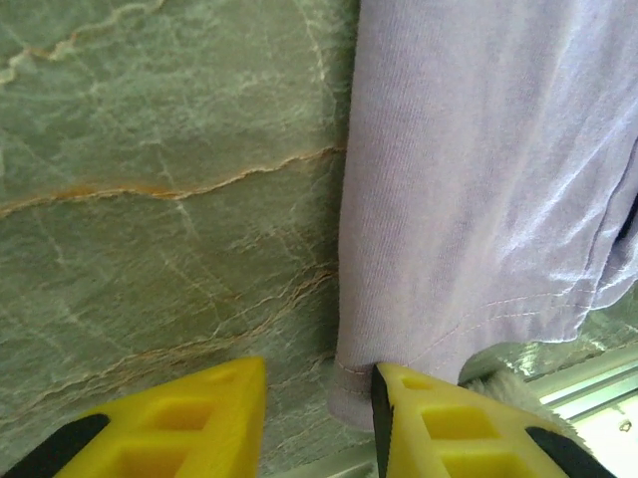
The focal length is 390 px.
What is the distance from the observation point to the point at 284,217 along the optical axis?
0.275 feet

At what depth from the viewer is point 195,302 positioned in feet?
0.282

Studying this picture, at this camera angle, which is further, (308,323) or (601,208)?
(601,208)

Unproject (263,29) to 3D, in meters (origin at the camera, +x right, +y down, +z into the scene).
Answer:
(-0.008, -0.035, 0.064)

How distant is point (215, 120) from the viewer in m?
0.068

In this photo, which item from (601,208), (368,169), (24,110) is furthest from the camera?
(601,208)

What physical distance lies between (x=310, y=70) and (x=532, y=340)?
0.130 metres

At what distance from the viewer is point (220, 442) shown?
6.0cm

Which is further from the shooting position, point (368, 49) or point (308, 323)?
point (308, 323)

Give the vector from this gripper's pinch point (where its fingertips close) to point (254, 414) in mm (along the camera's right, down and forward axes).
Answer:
(-13, 1, -13)

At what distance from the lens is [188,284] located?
0.083 metres

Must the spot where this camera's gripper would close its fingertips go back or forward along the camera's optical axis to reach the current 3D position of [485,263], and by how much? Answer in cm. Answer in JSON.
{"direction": "forward", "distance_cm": 2.5}

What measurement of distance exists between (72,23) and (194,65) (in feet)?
0.056

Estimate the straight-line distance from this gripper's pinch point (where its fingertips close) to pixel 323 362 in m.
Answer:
0.022

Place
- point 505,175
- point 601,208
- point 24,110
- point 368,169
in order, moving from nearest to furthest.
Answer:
point 24,110 < point 368,169 < point 505,175 < point 601,208

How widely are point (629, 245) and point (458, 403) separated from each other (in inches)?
4.99

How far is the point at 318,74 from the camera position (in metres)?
0.071

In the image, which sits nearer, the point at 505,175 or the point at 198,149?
the point at 198,149

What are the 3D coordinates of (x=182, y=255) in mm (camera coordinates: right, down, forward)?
(-26, 3, 79)

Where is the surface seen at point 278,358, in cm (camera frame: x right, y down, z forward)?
(-1.0, 3.2, 10.6)

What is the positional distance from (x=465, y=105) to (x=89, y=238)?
3.09 inches

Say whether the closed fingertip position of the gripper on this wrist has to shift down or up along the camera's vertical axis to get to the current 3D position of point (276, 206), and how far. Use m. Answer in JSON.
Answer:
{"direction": "up", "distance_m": 0.042}

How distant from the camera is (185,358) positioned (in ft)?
0.305

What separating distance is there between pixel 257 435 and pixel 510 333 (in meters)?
0.099

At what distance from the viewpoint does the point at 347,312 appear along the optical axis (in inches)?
3.77

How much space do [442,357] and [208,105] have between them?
10.3 cm

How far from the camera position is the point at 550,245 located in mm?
130
